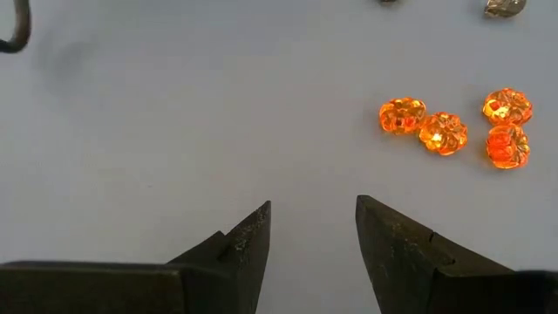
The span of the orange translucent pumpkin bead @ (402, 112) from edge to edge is 2.4 cm.
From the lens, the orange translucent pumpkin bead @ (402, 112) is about 16.0 cm away.
